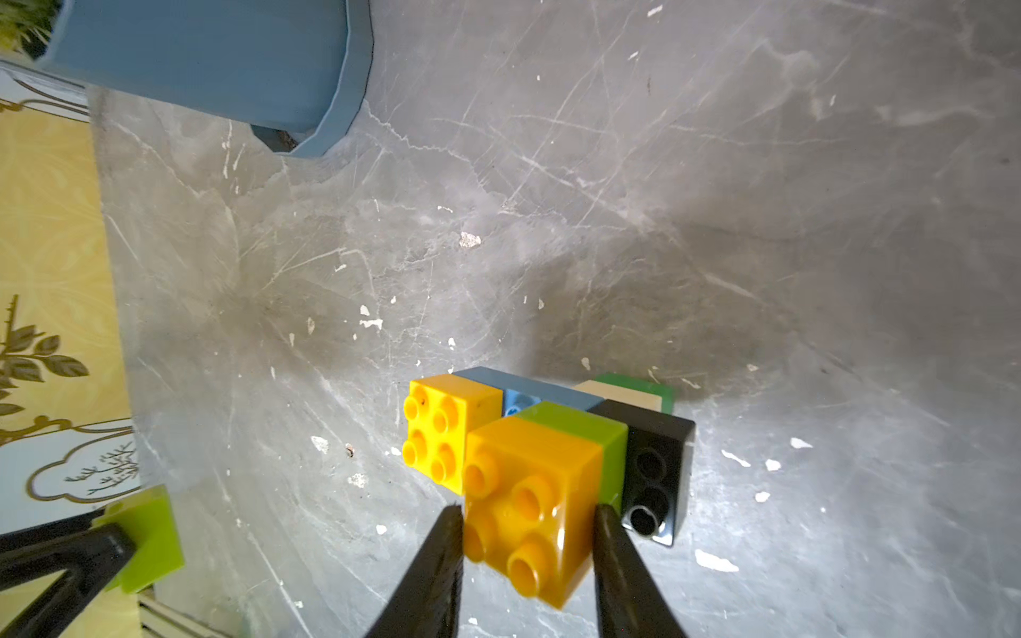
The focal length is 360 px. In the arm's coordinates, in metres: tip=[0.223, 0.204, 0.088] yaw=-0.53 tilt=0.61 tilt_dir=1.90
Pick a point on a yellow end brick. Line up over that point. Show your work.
Yellow end brick: pixel (530, 486)
Where the gripper would land: (525, 523)
Gap right in the image ≈ 0.009 m
Gap up in the image ≈ 0.020 m
Image right, in the arm's axes = (cos(yaw), sin(yaw)) = (cos(-0.53), sin(-0.53)) = (0.863, -0.506)
Image up, in the arm's axes = (-sin(yaw), cos(yaw)) = (0.506, 0.863)
Move = gap right · image right + gap up · image up = 0.009 · (0.863, -0.506) + 0.020 · (0.506, 0.863) = (0.018, 0.013) m
Target = tip + move = (0.223, 0.204) + (0.018, 0.013) = (0.241, 0.217) m
Length of the move = √(0.018² + 0.013²) = 0.022 m
Lined up to begin with (within 0.02 m)? 0.022 ≥ 0.02, so no
